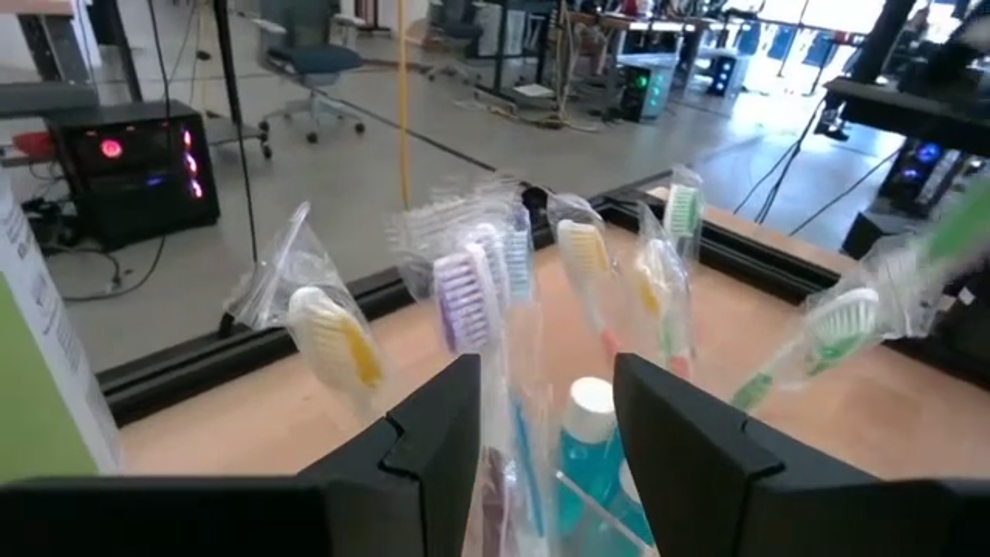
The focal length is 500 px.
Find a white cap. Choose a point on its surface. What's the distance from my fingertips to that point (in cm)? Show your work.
Where the fingertips would meet: pixel (545, 371), depth: about 11.0 cm
White cap: pixel (590, 412), depth: about 21.1 cm
Ahead = object depth - fingertip depth = 21.1 - 11.0 = 10.1 cm
Right of the fingertips: about 2.8 cm
Down from the fingertips: about 3.5 cm
Total distance = sqrt(ahead^2 + right^2 + down^2) = sqrt(10.1^2 + 2.8^2 + 3.5^2) = 11.0 cm
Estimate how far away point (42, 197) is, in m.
2.041
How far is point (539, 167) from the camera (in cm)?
323.8
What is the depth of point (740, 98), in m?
5.012
